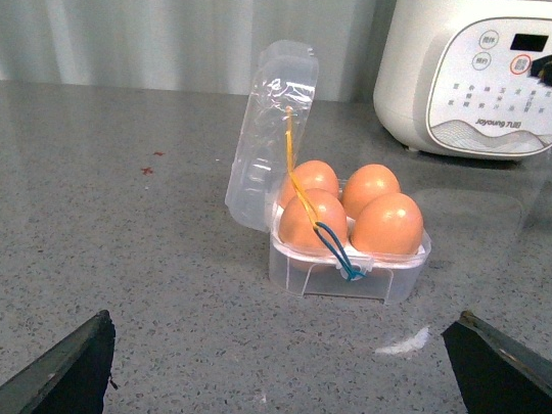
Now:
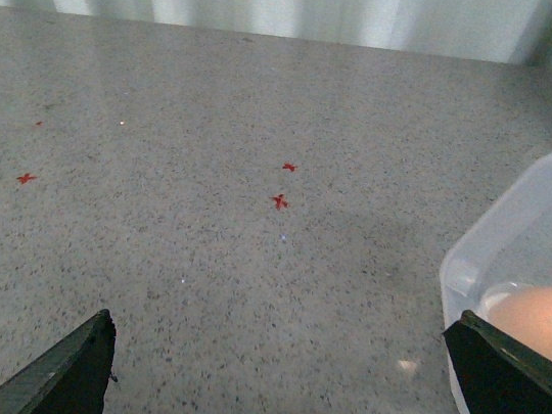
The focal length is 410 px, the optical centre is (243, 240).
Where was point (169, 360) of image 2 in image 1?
[40, 253]
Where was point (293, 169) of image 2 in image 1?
[162, 154]
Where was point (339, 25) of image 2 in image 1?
[212, 76]
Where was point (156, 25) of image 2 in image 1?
[64, 85]
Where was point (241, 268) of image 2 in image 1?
[109, 204]
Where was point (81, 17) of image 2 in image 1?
out of view
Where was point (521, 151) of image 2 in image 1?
[340, 140]
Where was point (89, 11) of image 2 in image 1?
[3, 76]
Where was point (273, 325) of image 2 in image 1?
[128, 230]
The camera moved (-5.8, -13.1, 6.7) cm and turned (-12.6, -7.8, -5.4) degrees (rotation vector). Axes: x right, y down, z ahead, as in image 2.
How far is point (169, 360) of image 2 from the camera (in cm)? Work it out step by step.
Match in image 1: (40, 253)
Lens distortion: small
With the camera's turn undone = (40, 253) rotated by (12.6, 7.8, 5.4) degrees = (106, 148)
Shift in y = 148 − 360 = -212 px
Pixels from centre = 148 − 240 = -92 px
Depth = (focal length × move down − pixels from centre × move ahead) / shift = (410 × (-13.1) − (-92) × 6.7) / (-212) = (-5371 − (-616.4)) / (-212) = -4754.6 / (-212) = 22.4 cm
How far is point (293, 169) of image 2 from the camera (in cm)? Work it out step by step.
Match in image 1: (162, 154)
Lens distortion: small
With the camera's turn undone = (162, 154) rotated by (12.6, 7.8, 5.4) degrees = (228, 51)
Shift in y = 51 − 169 = -118 px
Pixels from centre = 51 − 240 = -189 px
Depth = (focal length × move down − pixels from centre × move ahead) / shift = (410 × (-13.1) − (-189) × 6.7) / (-118) = (-5371 − (-1266.3)) / (-118) = -4104.7 / (-118) = 34.8 cm
